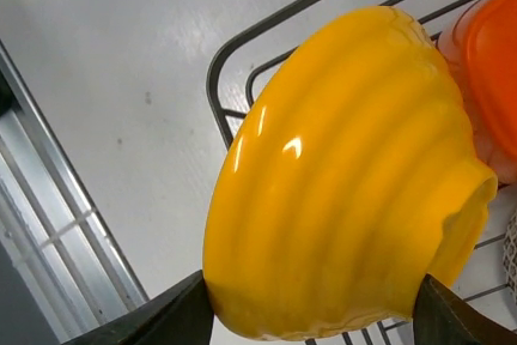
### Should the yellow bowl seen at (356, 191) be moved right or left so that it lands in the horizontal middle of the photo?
Left.

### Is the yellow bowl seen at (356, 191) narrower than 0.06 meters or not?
No.

